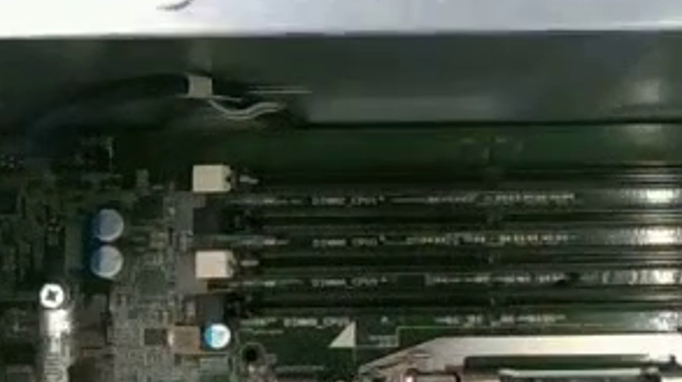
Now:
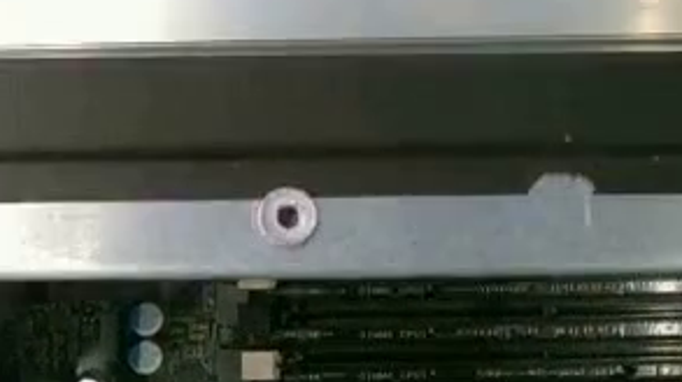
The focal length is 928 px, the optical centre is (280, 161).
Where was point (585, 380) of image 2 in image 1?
[530, 286]
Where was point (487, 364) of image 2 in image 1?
[436, 270]
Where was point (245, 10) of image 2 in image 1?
out of view
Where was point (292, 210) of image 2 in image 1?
out of view
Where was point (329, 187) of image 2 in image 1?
out of view
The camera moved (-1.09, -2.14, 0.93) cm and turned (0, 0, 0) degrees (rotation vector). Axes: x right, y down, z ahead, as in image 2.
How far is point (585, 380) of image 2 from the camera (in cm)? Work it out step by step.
Match in image 1: (530, 286)
Lens distortion: small
Without the rotation = (530, 286) rotated by (0, 0, 0) degrees = (530, 286)
Parallax in y = 286 - 380 = -94 px
Pixels from centre = 286 - 161 = 125 px
Depth = (focal length * move down - pixels from centre * move ahead) / parallax = (928 * (-2.14) - 125 * 0.93) / (-94) = (-1985.92 - 116.25) / (-94) = -2102.17 / (-94) = 22.4 cm
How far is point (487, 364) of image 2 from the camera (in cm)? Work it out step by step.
Match in image 1: (436, 270)
Lens distortion: small
Without the rotation = (436, 270) rotated by (0, 0, 0) degrees = (436, 270)
Parallax in y = 270 - 364 = -94 px
Pixels from centre = 270 - 161 = 109 px
Depth = (focal length * move down - pixels from centre * move ahead) / parallax = (928 * (-2.14) - 109 * 0.93) / (-94) = (-1985.92 - 101.37) / (-94) = -2087.29 / (-94) = 22.2 cm
